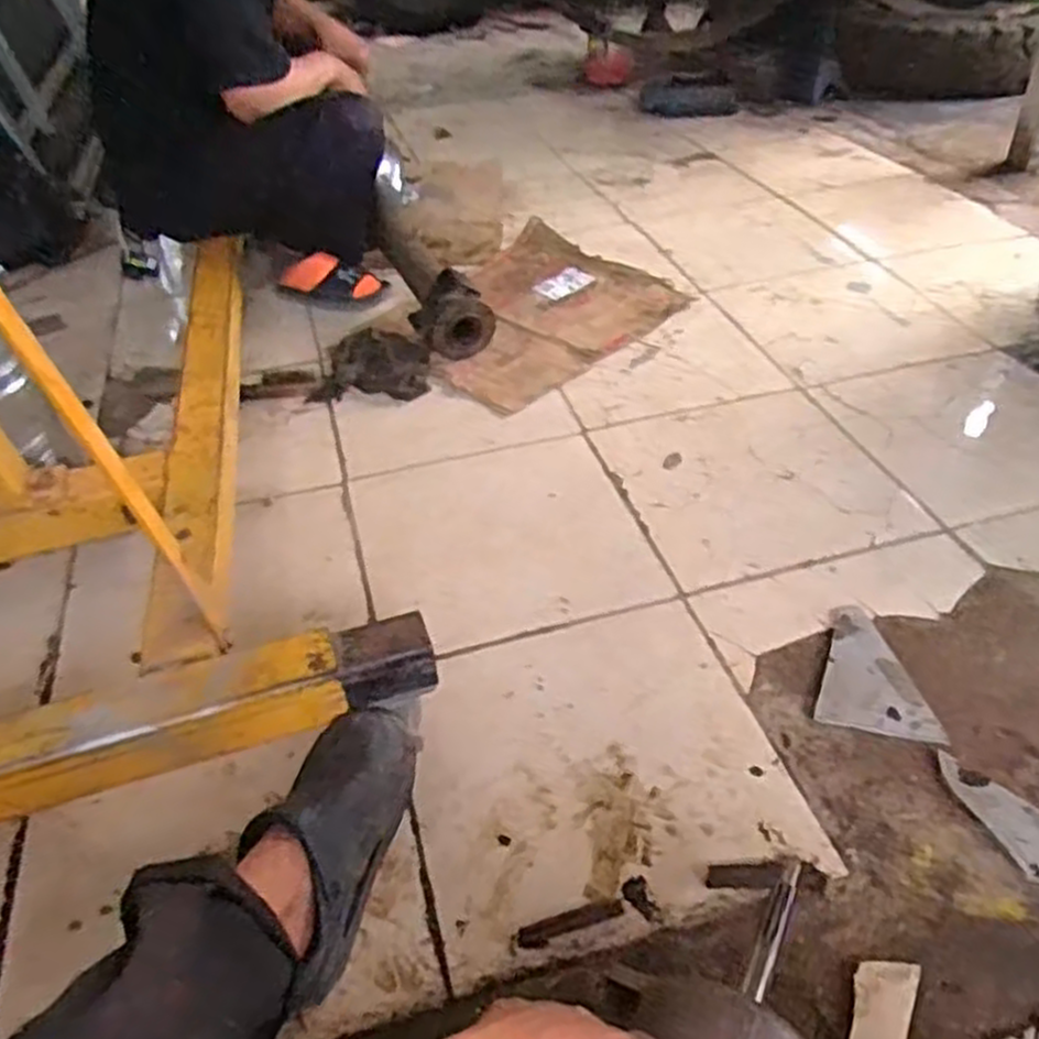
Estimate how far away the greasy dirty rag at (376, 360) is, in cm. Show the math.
Edges: (310, 392), (428, 391)
Real size ≈ 21.2 cm
Size in the image = √((428 − 310)² + (392 − 391)²) = 118 px
Focal length ≈ 860 px
Distance from the camera = focal length × real size / size in the image = 860 × 21.2 / 118 = 154.5 cm
